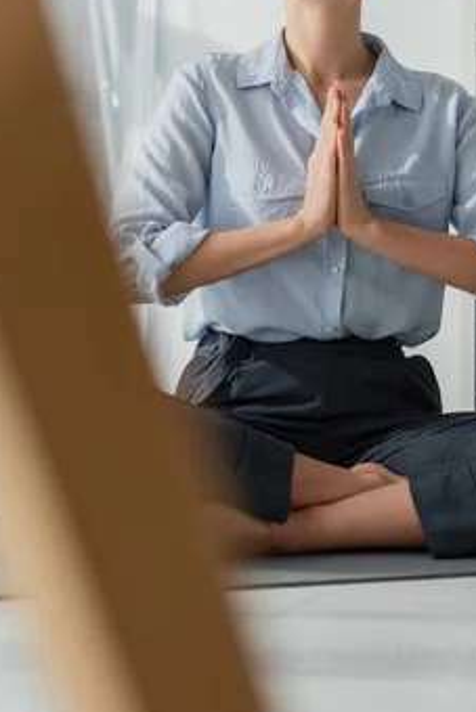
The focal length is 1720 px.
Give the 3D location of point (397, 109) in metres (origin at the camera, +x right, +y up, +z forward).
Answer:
(0.22, 0.33, 2.30)

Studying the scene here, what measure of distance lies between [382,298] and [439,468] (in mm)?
339

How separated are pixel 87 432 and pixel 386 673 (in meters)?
0.99

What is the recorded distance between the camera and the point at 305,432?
2.11 metres

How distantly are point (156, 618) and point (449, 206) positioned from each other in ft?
6.57

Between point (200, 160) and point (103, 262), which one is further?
point (200, 160)

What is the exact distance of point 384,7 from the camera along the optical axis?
10.5ft

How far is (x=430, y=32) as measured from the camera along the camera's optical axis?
3.19m

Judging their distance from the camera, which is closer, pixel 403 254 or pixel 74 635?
pixel 74 635

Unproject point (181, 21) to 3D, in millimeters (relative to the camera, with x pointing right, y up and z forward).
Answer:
(-114, 669, 3414)

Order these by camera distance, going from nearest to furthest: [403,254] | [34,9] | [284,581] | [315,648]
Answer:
[34,9], [315,648], [284,581], [403,254]

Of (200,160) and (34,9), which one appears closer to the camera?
(34,9)

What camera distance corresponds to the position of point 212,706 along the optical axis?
35cm

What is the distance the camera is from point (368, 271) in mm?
2223

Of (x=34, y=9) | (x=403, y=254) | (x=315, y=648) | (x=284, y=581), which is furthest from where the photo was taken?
(x=403, y=254)

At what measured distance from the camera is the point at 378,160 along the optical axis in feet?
7.41

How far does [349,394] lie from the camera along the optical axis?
7.03ft

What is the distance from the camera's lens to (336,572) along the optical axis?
177cm

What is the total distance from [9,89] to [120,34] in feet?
10.2

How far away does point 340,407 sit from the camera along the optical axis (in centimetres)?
213

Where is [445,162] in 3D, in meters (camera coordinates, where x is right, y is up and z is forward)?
(0.28, 0.26, 2.28)

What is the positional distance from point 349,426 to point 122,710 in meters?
1.80

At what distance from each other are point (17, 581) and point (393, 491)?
1.56 m
